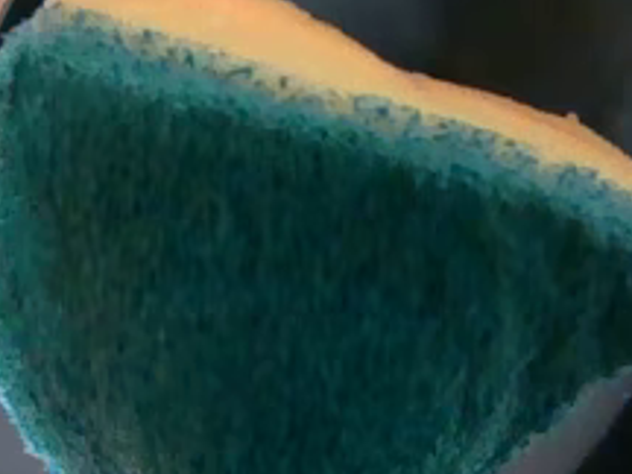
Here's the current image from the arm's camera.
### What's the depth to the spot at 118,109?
8 centimetres

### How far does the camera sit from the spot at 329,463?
8 centimetres

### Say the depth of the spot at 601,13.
24 centimetres

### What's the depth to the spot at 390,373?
8 centimetres

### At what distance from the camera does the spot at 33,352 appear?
8 centimetres

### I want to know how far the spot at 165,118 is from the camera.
7 centimetres

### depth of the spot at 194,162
7 centimetres

